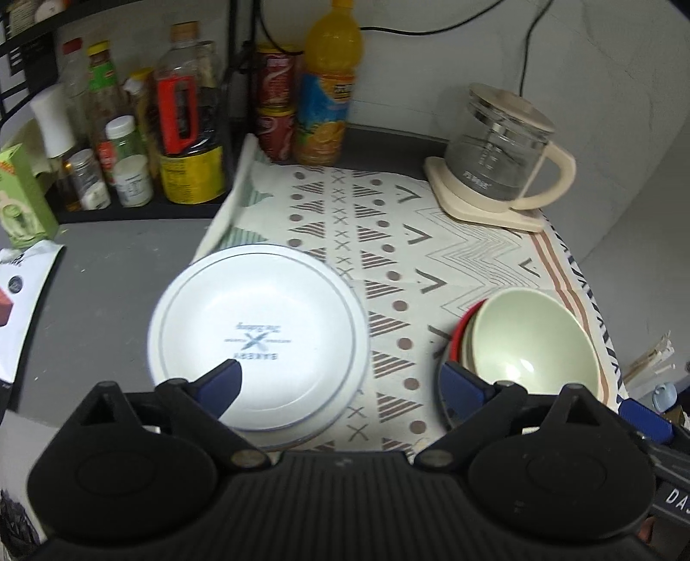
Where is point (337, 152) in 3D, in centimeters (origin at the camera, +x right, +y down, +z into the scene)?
(-0.9, -22.4, 49.9)

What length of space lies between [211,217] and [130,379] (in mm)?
241

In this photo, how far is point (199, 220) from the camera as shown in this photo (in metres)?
0.409

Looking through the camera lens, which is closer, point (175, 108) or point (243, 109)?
point (175, 108)

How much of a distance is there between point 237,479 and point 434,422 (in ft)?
0.960

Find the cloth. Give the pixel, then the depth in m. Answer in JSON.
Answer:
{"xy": [388, 259], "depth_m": 0.415}

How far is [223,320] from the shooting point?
31.4 centimetres

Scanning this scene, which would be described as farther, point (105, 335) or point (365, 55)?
point (365, 55)

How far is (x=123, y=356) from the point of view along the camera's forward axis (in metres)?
0.284

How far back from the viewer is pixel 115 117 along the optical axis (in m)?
0.314

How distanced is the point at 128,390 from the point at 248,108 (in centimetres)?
45.2

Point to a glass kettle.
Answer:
[500, 160]

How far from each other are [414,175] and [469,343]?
379mm

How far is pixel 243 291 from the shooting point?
33.4 centimetres

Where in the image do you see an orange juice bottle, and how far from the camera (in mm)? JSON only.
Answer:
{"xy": [328, 86], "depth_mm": 390}

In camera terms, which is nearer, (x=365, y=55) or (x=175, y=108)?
(x=175, y=108)

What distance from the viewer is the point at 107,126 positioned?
29.4 cm

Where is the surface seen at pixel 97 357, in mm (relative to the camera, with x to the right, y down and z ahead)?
(-274, 78, 275)

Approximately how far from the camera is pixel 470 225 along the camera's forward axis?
1.608 feet

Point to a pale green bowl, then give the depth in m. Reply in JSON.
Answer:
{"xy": [535, 341], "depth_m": 0.298}

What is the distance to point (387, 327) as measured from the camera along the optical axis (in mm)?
354
